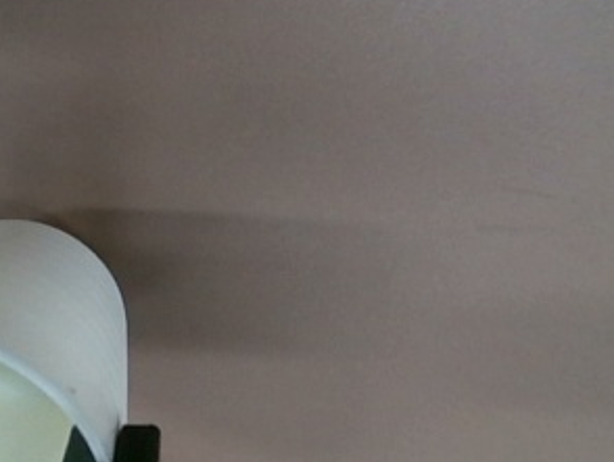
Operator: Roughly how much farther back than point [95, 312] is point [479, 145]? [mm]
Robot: It's 29 mm deeper.
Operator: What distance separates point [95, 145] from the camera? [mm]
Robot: Roughly 198 mm.
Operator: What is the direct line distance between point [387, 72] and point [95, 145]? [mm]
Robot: It's about 74 mm.
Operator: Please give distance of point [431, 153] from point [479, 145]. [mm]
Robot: It comes to 12 mm.
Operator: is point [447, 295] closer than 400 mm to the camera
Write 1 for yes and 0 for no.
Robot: 1
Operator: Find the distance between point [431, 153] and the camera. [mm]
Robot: Approximately 206 mm.
